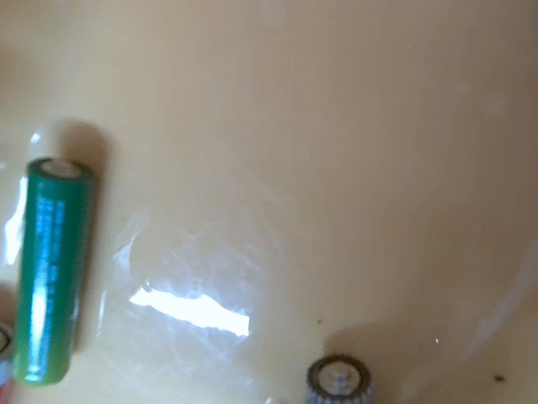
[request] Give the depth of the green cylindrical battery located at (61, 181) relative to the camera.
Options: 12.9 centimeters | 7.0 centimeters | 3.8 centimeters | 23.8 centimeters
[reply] 7.0 centimeters
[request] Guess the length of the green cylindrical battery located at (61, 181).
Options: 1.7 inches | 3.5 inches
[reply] 1.7 inches
